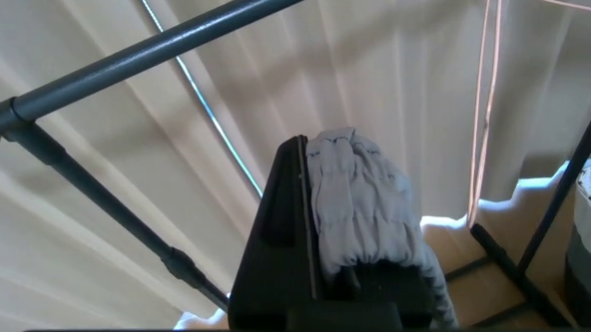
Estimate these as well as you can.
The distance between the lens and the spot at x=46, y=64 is 0.490m.
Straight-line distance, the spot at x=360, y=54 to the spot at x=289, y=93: 0.160m.
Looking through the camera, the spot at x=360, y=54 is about 0.645m away.
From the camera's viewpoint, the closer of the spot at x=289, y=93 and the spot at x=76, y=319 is the spot at x=289, y=93.
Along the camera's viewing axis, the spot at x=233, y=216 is 0.923m out.
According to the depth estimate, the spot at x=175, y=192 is 0.754m from the camera.
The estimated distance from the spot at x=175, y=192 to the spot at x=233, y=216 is 0.213m.
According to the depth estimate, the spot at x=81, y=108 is 0.545m from the camera.
